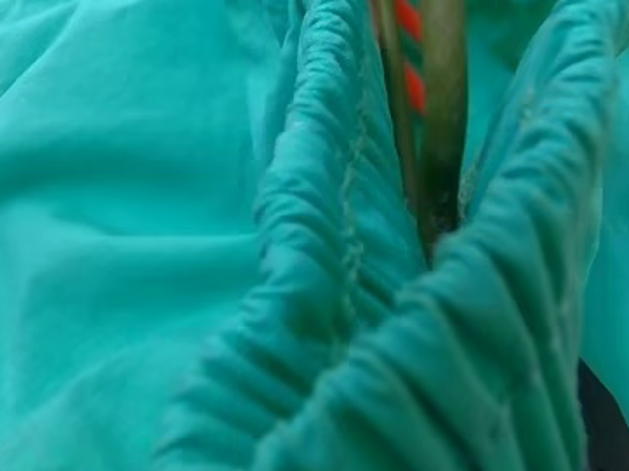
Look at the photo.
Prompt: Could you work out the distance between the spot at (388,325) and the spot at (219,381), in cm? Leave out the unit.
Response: 1.7

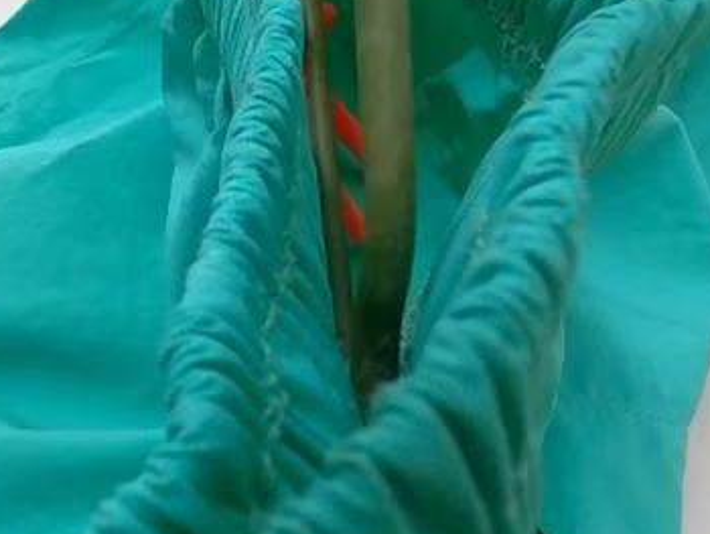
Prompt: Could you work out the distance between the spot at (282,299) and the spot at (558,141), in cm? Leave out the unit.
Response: 2.6

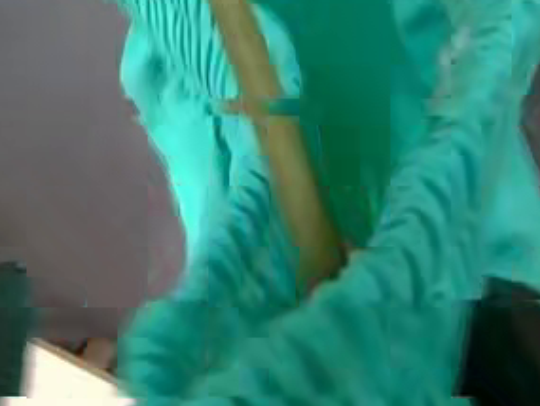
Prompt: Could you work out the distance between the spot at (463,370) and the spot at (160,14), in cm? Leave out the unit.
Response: 8.0

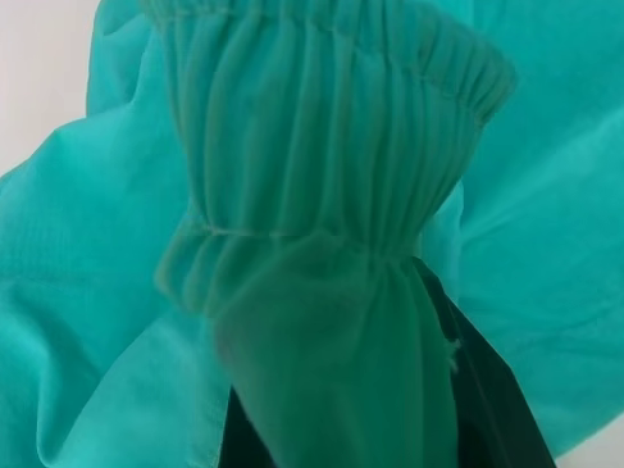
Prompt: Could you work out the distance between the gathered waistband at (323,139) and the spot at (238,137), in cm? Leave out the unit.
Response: 1.0

